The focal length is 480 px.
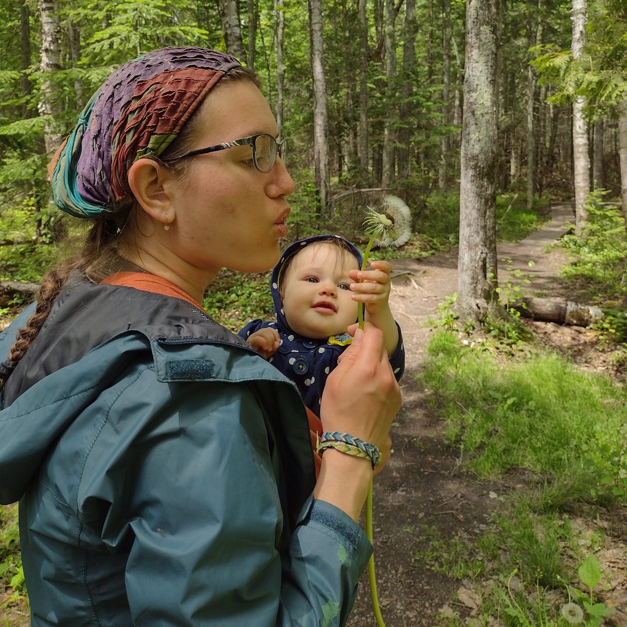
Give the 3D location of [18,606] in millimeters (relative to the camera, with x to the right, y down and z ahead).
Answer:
(-1748, 1733, 2859)

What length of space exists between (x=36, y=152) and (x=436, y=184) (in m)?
12.7

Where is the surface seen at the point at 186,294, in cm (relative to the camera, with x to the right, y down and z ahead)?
(-34, -5, 129)

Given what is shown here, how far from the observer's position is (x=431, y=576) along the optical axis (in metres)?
3.26

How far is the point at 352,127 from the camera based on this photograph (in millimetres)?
19656

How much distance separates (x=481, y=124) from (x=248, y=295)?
15.3 ft

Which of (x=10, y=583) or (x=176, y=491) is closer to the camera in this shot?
(x=176, y=491)

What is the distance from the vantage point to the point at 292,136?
61.2 ft

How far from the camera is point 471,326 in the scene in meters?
6.96

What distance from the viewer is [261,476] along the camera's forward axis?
35.9 inches

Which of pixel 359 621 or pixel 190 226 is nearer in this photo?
pixel 190 226

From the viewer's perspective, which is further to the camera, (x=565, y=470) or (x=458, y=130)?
(x=458, y=130)

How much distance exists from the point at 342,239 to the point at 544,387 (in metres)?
4.05

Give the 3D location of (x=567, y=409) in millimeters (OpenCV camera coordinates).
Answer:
(2541, 966, 4840)

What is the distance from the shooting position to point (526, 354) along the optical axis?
21.1 feet

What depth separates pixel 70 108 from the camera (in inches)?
320

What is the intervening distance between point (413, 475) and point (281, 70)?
50.1ft

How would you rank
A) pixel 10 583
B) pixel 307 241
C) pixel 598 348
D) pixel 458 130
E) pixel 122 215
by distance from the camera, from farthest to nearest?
pixel 458 130 > pixel 598 348 > pixel 10 583 > pixel 307 241 > pixel 122 215

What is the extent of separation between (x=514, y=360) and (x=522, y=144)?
1244 inches

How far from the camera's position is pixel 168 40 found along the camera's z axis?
976 cm

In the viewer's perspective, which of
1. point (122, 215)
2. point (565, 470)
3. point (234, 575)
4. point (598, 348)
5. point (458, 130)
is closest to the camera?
point (234, 575)

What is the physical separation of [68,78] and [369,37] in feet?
63.2

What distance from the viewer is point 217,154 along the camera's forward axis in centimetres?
119
